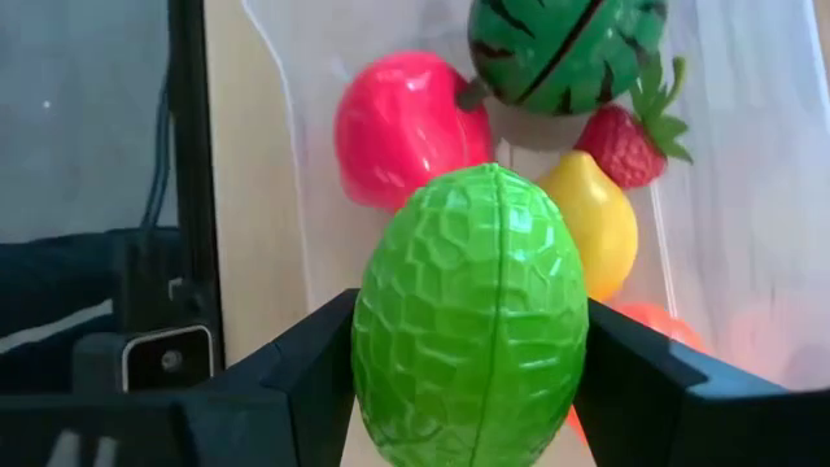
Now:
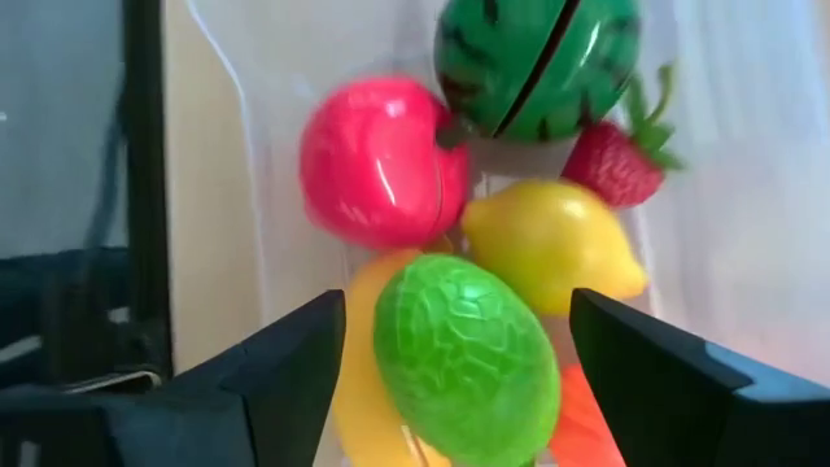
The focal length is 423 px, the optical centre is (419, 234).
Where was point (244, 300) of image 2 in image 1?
[284, 268]
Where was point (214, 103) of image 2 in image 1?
[253, 85]
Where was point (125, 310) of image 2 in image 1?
[181, 280]
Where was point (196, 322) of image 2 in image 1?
[242, 287]
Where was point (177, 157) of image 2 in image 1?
[220, 136]
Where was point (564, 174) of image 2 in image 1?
[583, 150]
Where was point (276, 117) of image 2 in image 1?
[311, 97]
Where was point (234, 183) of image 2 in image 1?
[273, 160]
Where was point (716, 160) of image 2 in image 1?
[735, 135]
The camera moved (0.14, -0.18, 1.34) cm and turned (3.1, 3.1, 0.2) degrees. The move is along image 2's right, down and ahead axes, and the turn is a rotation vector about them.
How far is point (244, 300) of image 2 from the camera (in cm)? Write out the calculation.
Same point in image 1: (284, 268)
Lens distortion: small
With the camera's turn undone = (284, 268) rotated by (-3.1, -3.1, -0.2) degrees = (258, 293)
Parallax in x = 258 − 244 = 14 px
Pixels from centre = 258 − 419 = -161 px
Depth = (focal length × move right − pixels from centre × move ahead) / parallax = (423 × 0.14 − (-161) × 1.34) / 14 = (59.22 − (-215.74)) / 14 = 274.96 / 14 = 19.6 cm
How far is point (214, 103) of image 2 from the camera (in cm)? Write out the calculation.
Same point in image 1: (253, 85)
Lens distortion: small
With the camera's turn undone = (253, 85) rotated by (-3.1, -3.1, -0.2) degrees = (229, 108)
Parallax in x = 229 − 214 = 15 px
Pixels from centre = 229 − 419 = -190 px
Depth = (focal length × move right − pixels from centre × move ahead) / parallax = (423 × 0.14 − (-190) × 1.34) / 15 = (59.22 − (-254.6)) / 15 = 313.82 / 15 = 20.9 cm
